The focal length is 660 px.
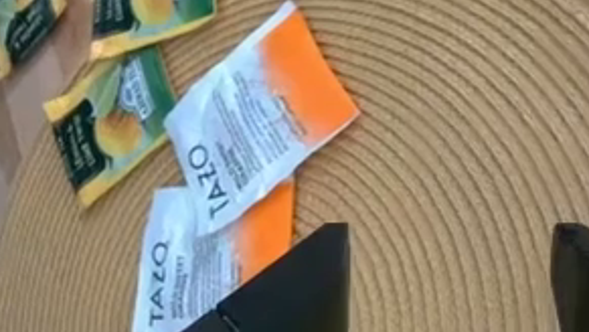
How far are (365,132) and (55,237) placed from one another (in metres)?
0.18

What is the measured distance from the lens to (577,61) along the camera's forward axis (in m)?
0.20

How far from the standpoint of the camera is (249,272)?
0.846ft

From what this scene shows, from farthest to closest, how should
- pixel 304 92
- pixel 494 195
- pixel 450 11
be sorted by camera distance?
pixel 304 92 > pixel 450 11 > pixel 494 195

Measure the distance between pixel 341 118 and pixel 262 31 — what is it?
5.6 centimetres

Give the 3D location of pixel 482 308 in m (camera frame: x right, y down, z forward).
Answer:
(0.060, 0.046, 0.205)

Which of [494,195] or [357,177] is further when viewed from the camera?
[357,177]

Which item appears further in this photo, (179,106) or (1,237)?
(1,237)

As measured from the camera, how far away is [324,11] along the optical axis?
26.6 cm

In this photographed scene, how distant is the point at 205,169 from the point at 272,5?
0.246 feet

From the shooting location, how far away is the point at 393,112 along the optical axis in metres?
0.24

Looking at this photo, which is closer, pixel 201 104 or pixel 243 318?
pixel 243 318

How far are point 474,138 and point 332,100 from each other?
59mm

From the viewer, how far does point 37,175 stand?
0.36 metres

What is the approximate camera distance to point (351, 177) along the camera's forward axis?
0.24 m

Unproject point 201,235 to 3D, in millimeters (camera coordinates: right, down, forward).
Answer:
(-36, 28, 275)

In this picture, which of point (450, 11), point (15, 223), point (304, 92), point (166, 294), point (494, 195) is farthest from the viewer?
point (15, 223)

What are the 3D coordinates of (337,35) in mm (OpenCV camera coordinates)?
(17, -52, 260)

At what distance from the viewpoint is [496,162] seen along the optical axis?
21.0cm

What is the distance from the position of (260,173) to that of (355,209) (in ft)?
0.14

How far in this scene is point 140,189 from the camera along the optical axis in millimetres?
311

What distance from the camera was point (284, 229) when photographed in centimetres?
25.5

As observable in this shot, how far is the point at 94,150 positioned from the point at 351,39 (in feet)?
0.47
